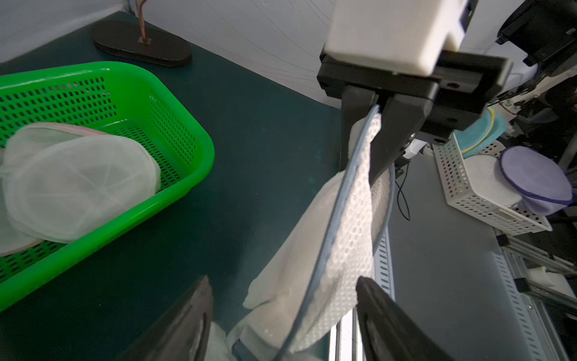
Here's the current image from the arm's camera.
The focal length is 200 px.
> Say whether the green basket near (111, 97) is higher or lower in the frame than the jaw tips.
higher
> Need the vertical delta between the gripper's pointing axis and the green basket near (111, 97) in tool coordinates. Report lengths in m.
up: 0.041 meters
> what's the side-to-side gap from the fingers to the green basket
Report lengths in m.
left: 0.308 meters
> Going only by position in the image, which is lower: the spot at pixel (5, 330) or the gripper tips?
the spot at pixel (5, 330)
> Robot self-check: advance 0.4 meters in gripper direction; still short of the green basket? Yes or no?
no
